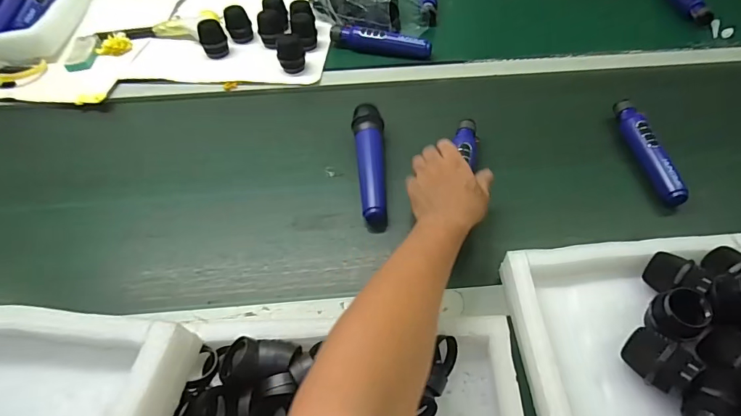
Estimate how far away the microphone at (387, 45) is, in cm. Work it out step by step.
Edge pixels: (330, 35), (432, 51)
True size across the view ≈ 19.3 cm
Size in pixels = sqrt((432 - 330)^2 + (51 - 35)^2) = 103 px
Focal length ≈ 430 px
Distance from the camera = focal length * true size / size in pixels = 430 * 19.3 / 103 = 80.6 cm
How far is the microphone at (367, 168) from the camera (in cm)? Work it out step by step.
Edge pixels: (367, 103), (372, 232)
True size across the view ≈ 18.7 cm
Size in pixels = sqrt((372 - 367)^2 + (232 - 103)^2) = 129 px
Distance from the camera = focal length * true size / size in pixels = 430 * 18.7 / 129 = 62.3 cm
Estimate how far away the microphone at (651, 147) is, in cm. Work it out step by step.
Edge pixels: (619, 102), (680, 205)
True size across the view ≈ 17.7 cm
Size in pixels = sqrt((680 - 619)^2 + (205 - 102)^2) = 120 px
Distance from the camera = focal length * true size / size in pixels = 430 * 17.7 / 120 = 63.4 cm
